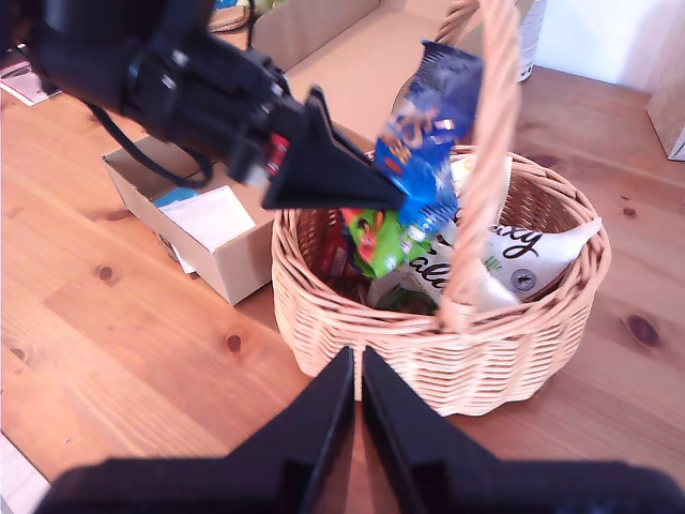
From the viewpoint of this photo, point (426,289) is 12.8in away.
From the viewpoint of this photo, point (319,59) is 22.6in away.
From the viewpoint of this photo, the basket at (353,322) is 10.5in away.
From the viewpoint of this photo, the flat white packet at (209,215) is 19.5in away.
